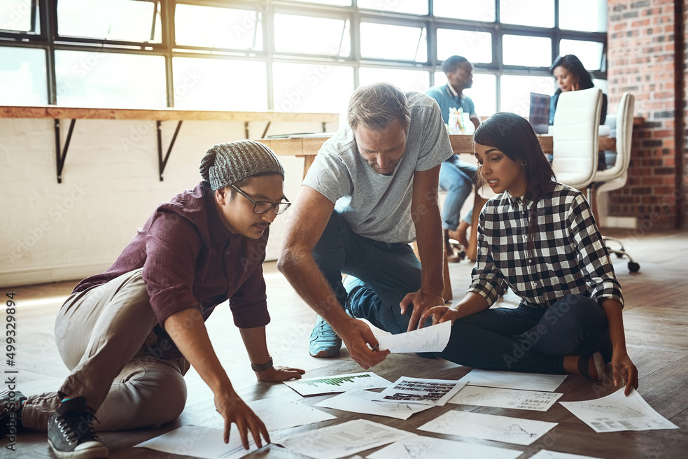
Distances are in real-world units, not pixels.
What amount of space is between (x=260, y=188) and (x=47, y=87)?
10.9 feet

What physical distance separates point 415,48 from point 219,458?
527 centimetres

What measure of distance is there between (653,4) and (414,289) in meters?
5.97

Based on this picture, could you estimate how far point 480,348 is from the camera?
1908mm

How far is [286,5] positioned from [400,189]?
3.45 m

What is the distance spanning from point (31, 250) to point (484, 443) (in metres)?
3.57

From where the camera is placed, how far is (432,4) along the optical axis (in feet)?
20.0

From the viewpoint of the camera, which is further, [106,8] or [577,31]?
[577,31]

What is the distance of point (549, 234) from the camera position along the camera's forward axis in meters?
1.88

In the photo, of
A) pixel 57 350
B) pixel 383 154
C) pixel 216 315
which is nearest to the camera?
pixel 383 154

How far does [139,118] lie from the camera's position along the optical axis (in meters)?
4.01

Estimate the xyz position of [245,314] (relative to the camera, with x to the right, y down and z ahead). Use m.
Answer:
(-0.28, 0.24, 1.84)

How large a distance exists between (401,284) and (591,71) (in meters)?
5.88

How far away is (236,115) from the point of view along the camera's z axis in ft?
14.5

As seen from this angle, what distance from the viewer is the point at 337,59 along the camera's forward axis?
554 centimetres

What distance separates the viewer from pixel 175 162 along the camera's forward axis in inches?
183

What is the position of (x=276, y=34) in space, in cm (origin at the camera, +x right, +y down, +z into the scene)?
(-53, -154, 519)

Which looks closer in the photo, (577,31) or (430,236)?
(430,236)

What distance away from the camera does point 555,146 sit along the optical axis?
4.23 meters

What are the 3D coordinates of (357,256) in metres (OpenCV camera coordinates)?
(0.05, 0.09, 2.30)

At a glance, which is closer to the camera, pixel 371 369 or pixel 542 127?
pixel 371 369

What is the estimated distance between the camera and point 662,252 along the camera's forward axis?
16.0ft

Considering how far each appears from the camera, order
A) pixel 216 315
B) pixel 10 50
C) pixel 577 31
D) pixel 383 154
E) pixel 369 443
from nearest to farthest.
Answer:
pixel 369 443 < pixel 383 154 < pixel 216 315 < pixel 10 50 < pixel 577 31
